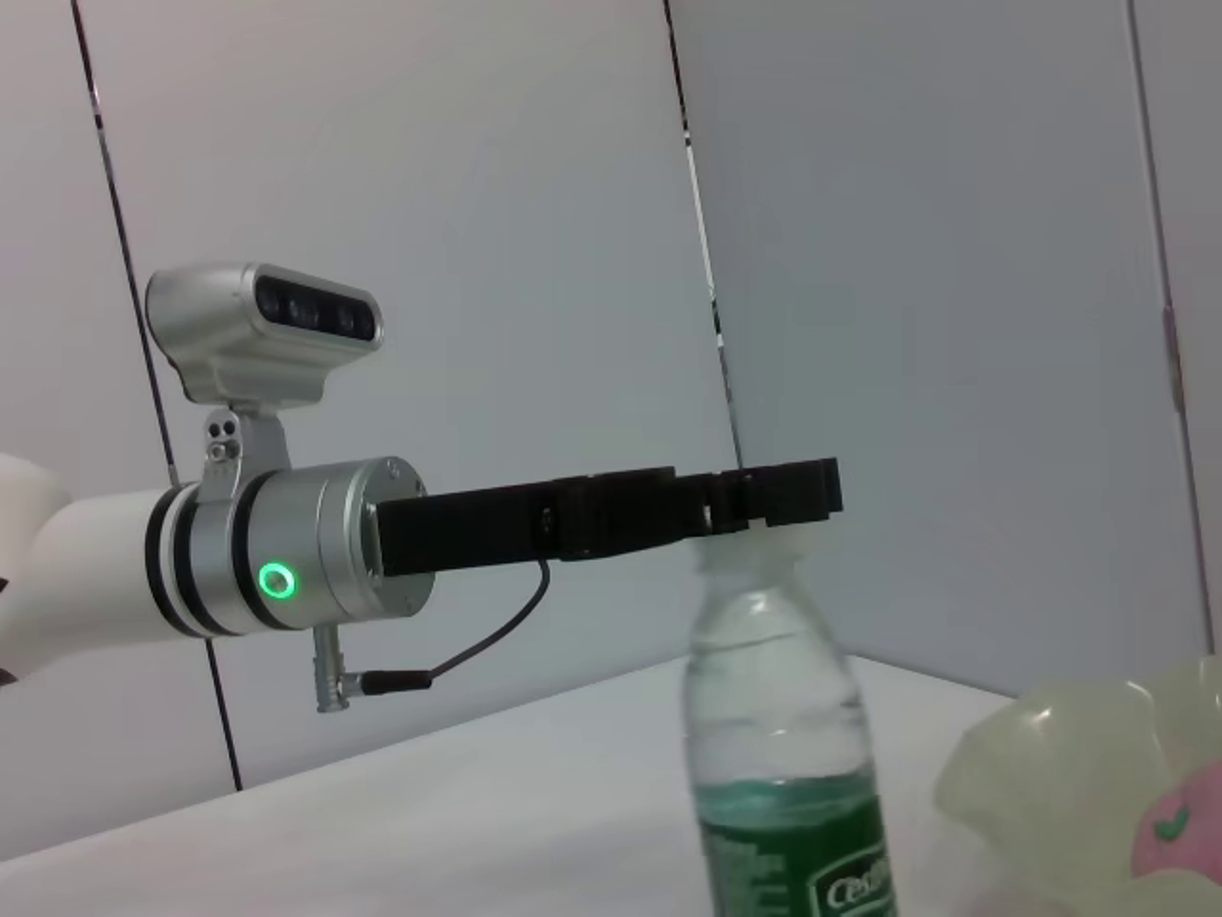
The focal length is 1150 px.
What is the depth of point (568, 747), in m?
0.722
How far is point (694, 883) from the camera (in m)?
0.515
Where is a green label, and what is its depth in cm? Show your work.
Location: (779, 864)
Edges: (713, 881), (887, 857)
Span in pixels = √((887 − 713)² + (881 − 857)²) = 176 px
Actual span ≈ 5.4 cm
Depth = focal length × actual span ÷ span in pixels = 1150 × 5.4 ÷ 176 = 35.3 cm
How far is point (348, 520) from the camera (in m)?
0.370
